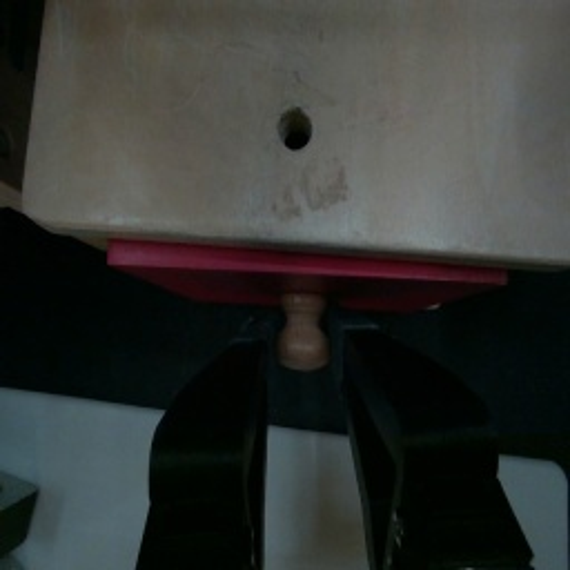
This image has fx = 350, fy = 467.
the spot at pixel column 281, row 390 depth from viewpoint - 203mm
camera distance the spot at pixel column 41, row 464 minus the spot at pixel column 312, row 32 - 101mm
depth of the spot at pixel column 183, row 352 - 210mm
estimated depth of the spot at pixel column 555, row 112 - 96mm
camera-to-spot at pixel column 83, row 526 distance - 195mm
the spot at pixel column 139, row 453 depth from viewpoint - 200mm
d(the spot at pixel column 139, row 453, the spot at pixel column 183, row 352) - 49mm
